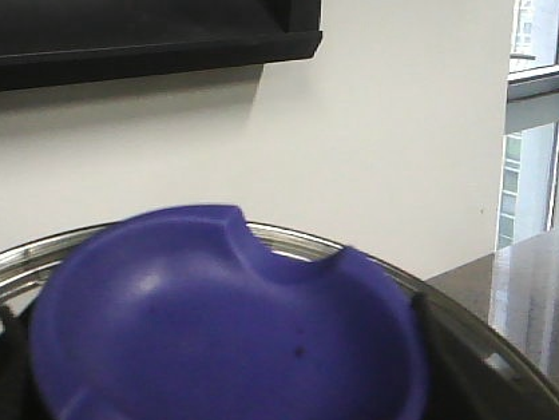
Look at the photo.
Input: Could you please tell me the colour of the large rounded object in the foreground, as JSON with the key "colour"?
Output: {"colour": "blue"}
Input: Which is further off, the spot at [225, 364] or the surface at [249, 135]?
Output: surface at [249, 135]
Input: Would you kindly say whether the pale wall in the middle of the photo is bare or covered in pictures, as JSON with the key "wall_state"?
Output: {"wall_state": "bare"}
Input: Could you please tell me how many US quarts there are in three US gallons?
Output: There are 12 US quarts in three US gallons.
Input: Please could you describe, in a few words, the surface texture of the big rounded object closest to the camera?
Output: Mostly smooth and plain
